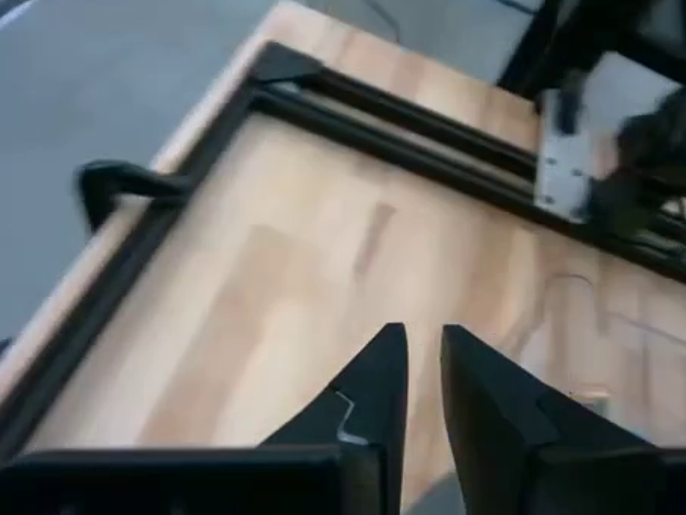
Between the point at x=383, y=94 and the point at x=626, y=187, what's closest to the camera?
point at x=626, y=187

Could you figure out which of the point at x=442, y=261 and the point at x=15, y=223 is farther away?
point at x=15, y=223

Depth to the point at x=76, y=129, please. In m, please. Leave out the unit.
1.436

Please report how much more distance separates the camera from the point at x=567, y=59 than from the point at x=374, y=370. In m, please. Leave out the unit.
0.579

How far does the point at x=374, y=370 sit from the point at x=15, y=223? In m, please. Leave out the unit.
1.429

I'd like to know the distance between the point at x=442, y=261 and the point at x=383, y=94. In m, please. Leave out the unit.
0.185

how far apart the point at x=626, y=187 and the point at x=567, y=59
In m, please. Leave out the unit.
0.329

